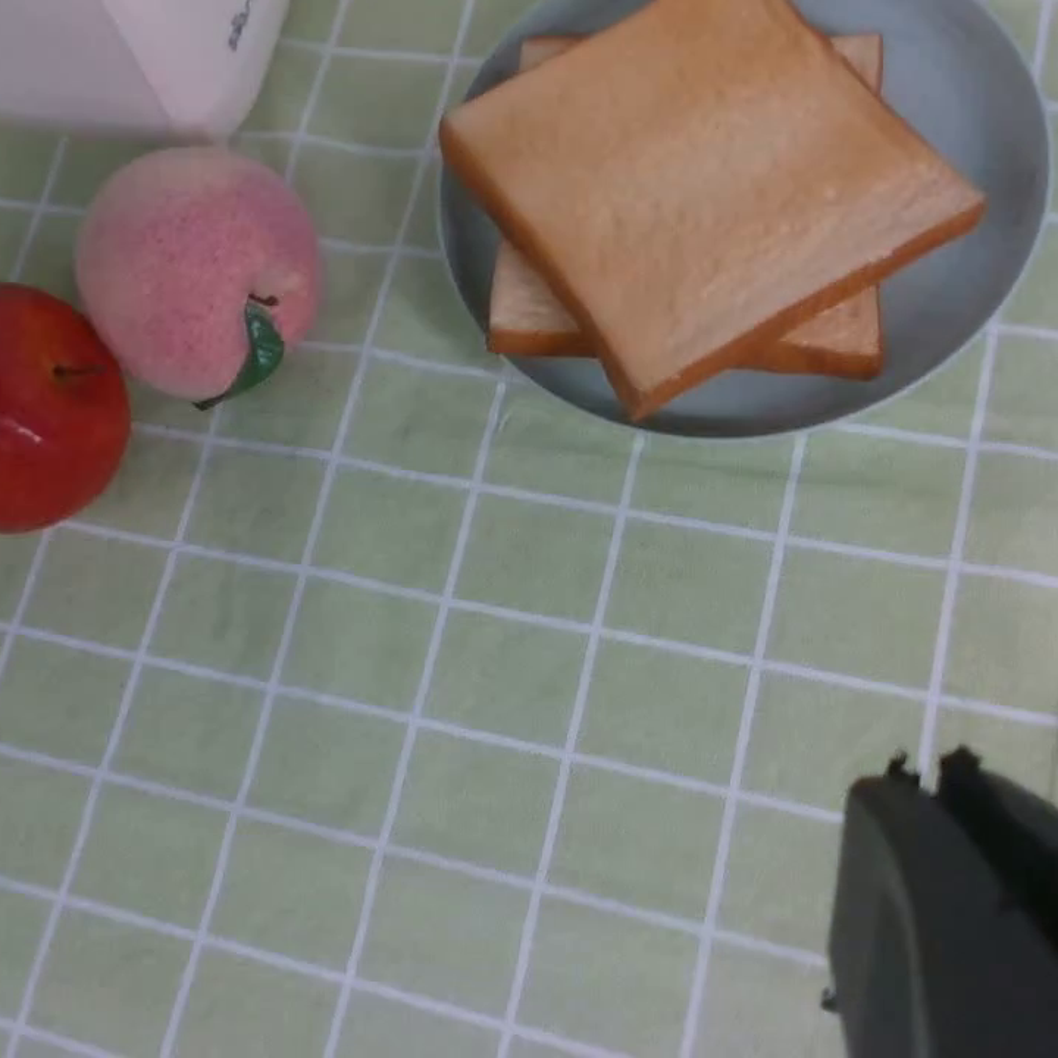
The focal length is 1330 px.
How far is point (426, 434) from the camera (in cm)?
44.1
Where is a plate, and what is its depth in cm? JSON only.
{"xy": [955, 83], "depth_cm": 42.6}
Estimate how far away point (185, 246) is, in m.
0.398
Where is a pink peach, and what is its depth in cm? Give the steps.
Position in the image: (197, 240)
Edge pixels: (99, 331), (296, 195)
Size in pixels = √((296 - 99)² + (331 - 195)²) = 239 px
Physical size ≈ 7.5 cm
Distance = focal length · physical size / size in pixels = 1330 · 7.5 / 239 = 41.7 cm
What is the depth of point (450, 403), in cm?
44.3
